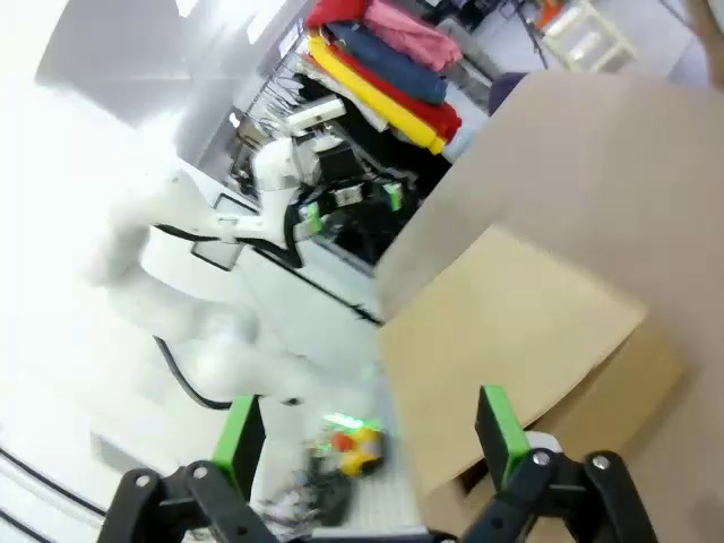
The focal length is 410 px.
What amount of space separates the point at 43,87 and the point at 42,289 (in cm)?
105.8

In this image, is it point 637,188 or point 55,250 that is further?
point 55,250

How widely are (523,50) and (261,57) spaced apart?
3.605 metres

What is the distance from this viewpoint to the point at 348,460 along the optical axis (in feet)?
2.490

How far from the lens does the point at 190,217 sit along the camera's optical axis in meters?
0.670

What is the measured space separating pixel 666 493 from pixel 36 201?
2.336 m

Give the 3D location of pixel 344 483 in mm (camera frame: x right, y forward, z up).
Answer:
(-40, 816, -445)

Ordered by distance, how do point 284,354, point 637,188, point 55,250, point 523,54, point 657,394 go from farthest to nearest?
point 523,54, point 55,250, point 284,354, point 637,188, point 657,394

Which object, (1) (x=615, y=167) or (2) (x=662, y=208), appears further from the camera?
(1) (x=615, y=167)

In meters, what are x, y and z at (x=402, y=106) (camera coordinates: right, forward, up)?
(0.167, 1.634, 0.730)

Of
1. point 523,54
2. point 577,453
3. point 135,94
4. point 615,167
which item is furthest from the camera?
point 523,54

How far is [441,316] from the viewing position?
0.407 meters

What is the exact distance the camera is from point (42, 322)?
5.547ft

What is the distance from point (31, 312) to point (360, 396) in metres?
1.904

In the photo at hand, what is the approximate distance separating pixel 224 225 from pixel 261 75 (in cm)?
556.2

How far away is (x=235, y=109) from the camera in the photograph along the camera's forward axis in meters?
5.395

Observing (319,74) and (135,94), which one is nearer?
(319,74)

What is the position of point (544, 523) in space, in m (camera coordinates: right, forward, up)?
(0.148, 0.269, -0.199)

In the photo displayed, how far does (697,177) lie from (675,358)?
0.629 ft

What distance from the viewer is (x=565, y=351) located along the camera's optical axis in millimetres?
246

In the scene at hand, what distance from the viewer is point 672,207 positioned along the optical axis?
0.995 ft

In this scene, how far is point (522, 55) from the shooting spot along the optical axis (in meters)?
3.050

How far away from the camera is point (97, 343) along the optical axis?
1.823 metres
